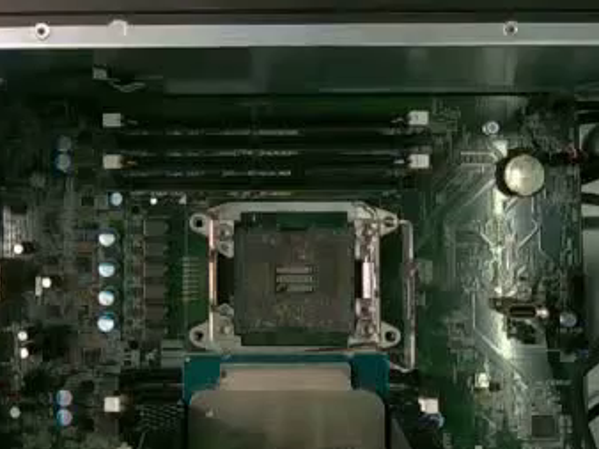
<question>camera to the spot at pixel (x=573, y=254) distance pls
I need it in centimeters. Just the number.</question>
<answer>36.1</answer>
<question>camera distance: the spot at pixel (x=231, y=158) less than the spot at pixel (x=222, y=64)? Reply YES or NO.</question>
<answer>NO</answer>
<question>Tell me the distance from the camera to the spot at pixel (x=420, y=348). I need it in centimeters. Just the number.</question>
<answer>35.7</answer>
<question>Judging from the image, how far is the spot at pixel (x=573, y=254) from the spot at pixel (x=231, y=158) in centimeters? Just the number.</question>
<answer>17.6</answer>
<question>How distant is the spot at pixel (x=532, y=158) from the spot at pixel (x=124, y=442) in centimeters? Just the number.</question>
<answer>24.1</answer>
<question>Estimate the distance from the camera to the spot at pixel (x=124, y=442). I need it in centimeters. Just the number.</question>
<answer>34.2</answer>
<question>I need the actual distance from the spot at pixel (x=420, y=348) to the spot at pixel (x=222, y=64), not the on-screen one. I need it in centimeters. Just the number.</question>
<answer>17.0</answer>
